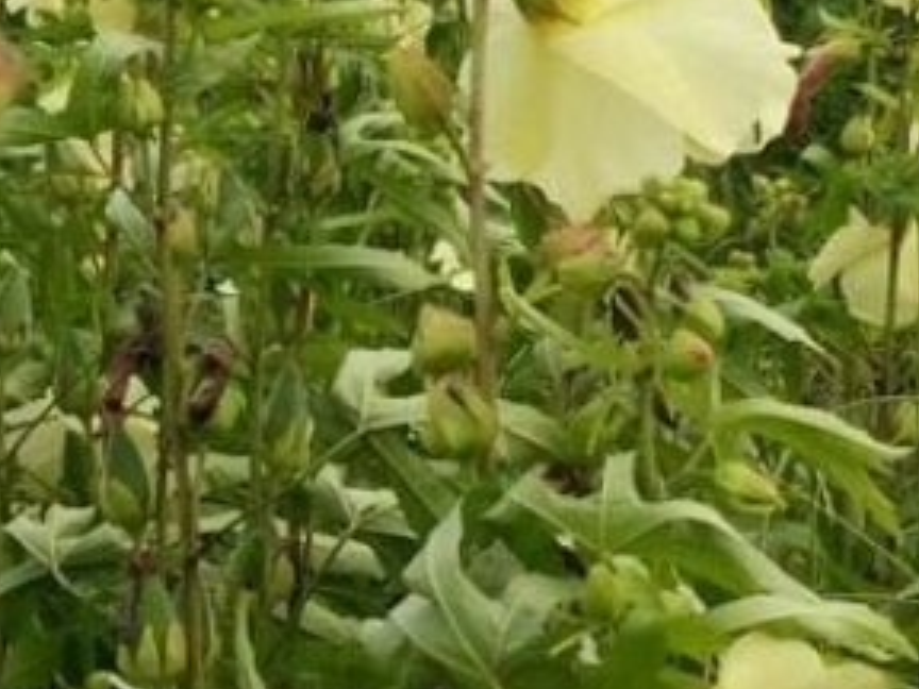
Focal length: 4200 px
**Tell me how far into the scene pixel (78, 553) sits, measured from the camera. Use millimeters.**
1608 mm

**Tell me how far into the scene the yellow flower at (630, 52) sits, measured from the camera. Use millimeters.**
1441 mm

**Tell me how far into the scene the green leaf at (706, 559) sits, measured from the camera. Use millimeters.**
1358 mm

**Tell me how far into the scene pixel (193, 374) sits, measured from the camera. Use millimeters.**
1593 mm

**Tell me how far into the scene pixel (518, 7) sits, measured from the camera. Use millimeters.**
1458 mm

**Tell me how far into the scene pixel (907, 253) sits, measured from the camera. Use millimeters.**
1848 mm

